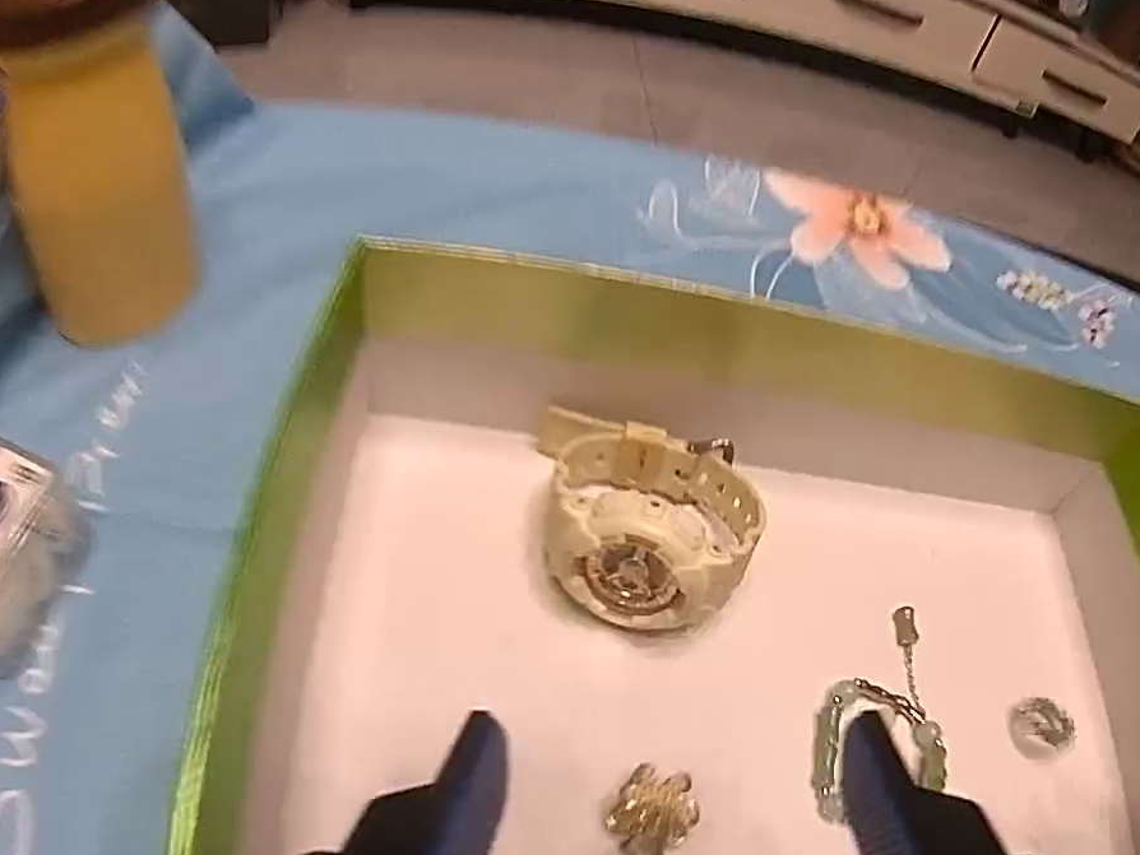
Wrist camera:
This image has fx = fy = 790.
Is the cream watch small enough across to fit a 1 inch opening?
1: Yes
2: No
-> 2
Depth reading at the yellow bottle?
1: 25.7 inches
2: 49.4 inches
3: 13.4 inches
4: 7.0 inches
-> 4
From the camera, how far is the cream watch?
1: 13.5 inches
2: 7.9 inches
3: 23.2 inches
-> 2
